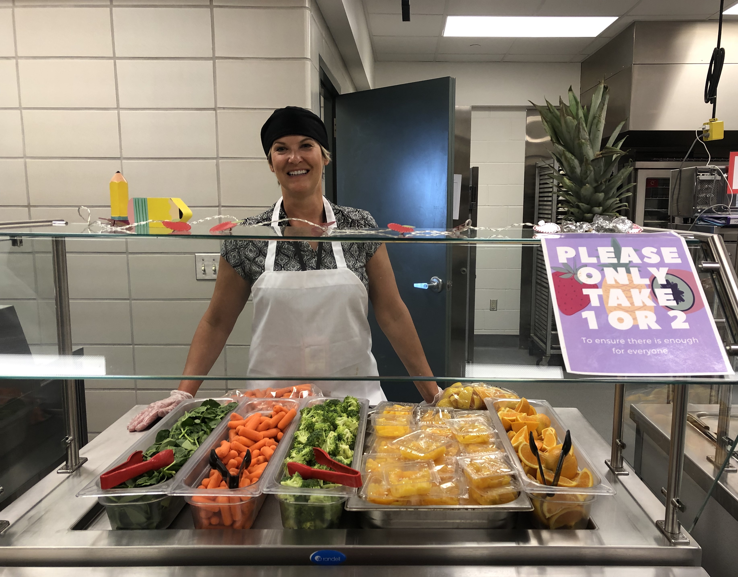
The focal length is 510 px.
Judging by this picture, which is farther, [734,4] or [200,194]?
[734,4]

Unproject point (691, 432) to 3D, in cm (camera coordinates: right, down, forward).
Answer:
(95, 43, 150)

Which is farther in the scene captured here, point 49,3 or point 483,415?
point 49,3

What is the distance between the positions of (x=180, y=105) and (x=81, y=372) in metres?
2.11

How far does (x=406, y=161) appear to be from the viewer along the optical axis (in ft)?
11.1

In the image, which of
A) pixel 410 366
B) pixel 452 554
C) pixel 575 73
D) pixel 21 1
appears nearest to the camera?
pixel 452 554

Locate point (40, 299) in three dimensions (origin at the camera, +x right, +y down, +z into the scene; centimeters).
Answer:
(-73, 3, 113)

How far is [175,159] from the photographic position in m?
2.77

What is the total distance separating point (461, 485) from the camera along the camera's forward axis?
105 cm

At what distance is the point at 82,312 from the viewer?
1100mm

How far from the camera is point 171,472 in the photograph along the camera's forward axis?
3.53 ft

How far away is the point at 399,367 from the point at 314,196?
979 millimetres

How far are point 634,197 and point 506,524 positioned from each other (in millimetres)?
4202

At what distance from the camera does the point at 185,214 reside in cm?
122

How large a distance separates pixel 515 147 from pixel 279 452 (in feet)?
17.6

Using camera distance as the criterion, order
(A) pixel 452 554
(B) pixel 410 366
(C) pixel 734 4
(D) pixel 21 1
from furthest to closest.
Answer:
(C) pixel 734 4
(D) pixel 21 1
(B) pixel 410 366
(A) pixel 452 554

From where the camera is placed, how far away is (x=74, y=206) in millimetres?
2811

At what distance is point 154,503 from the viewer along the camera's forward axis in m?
1.03

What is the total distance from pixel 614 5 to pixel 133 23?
3495 mm

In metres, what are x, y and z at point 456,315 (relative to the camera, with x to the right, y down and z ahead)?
(0.56, 0.17, 3.21)

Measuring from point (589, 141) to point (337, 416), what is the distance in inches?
38.5

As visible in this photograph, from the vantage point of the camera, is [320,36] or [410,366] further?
[320,36]

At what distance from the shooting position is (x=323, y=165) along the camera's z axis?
201 centimetres
